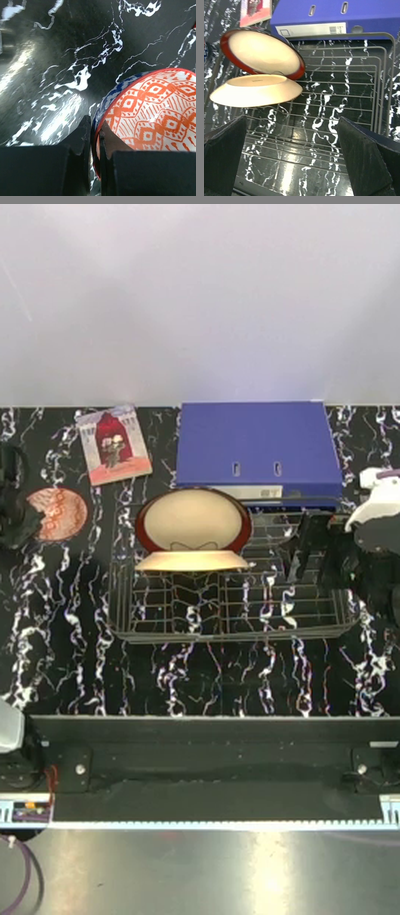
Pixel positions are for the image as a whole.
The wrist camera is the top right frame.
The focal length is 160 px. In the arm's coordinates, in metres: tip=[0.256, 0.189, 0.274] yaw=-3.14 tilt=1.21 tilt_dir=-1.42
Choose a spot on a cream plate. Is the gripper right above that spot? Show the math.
Cream plate: at (254, 92)
Going straight down, the gripper lands at: (332, 139)
Gap right in the image ≈ -0.108 m
Gap up in the image ≈ 0.074 m
Image right, in the arm's axes = (cos(yaw), sin(yaw)) = (cos(-3.14), sin(-3.14)) = (-1.000, -0.002)
Image up, in the arm's axes = (-sin(yaw), cos(yaw)) = (0.002, -1.000)
Move = gap right × image right + gap up × image up = -0.108 × (-1.000, -0.002) + 0.074 × (0.002, -1.000) = (0.108, -0.074) m
New position = tip + move = (0.256, 0.189) + (0.108, -0.074) = (0.364, 0.115) m
Length of the move = √(0.108² + (-0.074)²) = 0.131 m
Lined up (within 0.02 m)? 0.131 ≥ 0.02, so no
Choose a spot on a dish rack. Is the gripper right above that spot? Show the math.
Dish rack: at (351, 102)
Going straight down, the gripper lands at: (332, 139)
Gap right in the image ≈ 0.052 m
Gap up in the image ≈ 0.084 m
Image right, in the arm's axes = (cos(yaw), sin(yaw)) = (cos(-3.14), sin(-3.14)) = (-1.000, -0.002)
Image up, in the arm's axes = (-sin(yaw), cos(yaw)) = (0.002, -1.000)
Move = gap right × image right + gap up × image up = 0.052 × (-1.000, -0.002) + 0.084 × (0.002, -1.000) = (-0.052, -0.084) m
New position = tip + move = (0.256, 0.189) + (-0.052, -0.084) = (0.204, 0.105) m
Length of the move = √((-0.052)² + (-0.084)²) = 0.099 m
Lined up (within 0.02 m)? 0.099 ≥ 0.02, so no
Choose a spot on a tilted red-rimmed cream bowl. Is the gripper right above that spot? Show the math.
Tilted red-rimmed cream bowl: at (262, 51)
Going straight down, the gripper lands at: (332, 139)
Gap right in the image ≈ -0.117 m
Gap up in the image ≈ 0.184 m
Image right, in the arm's axes = (cos(yaw), sin(yaw)) = (cos(-3.14), sin(-3.14)) = (-1.000, -0.002)
Image up, in the arm's axes = (-sin(yaw), cos(yaw)) = (0.002, -1.000)
Move = gap right × image right + gap up × image up = -0.117 × (-1.000, -0.002) + 0.184 × (0.002, -1.000) = (0.117, -0.184) m
New position = tip + move = (0.256, 0.189) + (0.117, -0.184) = (0.373, 0.005) m
Length of the move = √(0.117² + (-0.184)²) = 0.218 m
Lined up (within 0.02 m)? 0.218 ≥ 0.02, so no
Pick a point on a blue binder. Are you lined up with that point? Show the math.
Blue binder: at (336, 14)
Going straight down, the gripper lands at: (332, 139)
Gap right in the image ≈ 0.044 m
Gap up in the image ≈ 0.279 m
Image right, in the arm's axes = (cos(yaw), sin(yaw)) = (cos(-3.14), sin(-3.14)) = (-1.000, -0.002)
Image up, in the arm's axes = (-sin(yaw), cos(yaw)) = (0.002, -1.000)
Move = gap right × image right + gap up × image up = 0.044 × (-1.000, -0.002) + 0.279 × (0.002, -1.000) = (-0.043, -0.279) m
New position = tip + move = (0.256, 0.189) + (-0.043, -0.279) = (0.213, -0.090) m
Length of the move = √((-0.043)² + (-0.279)²) = 0.282 m
Lined up (within 0.02 m)? 0.282 ≥ 0.02, so no
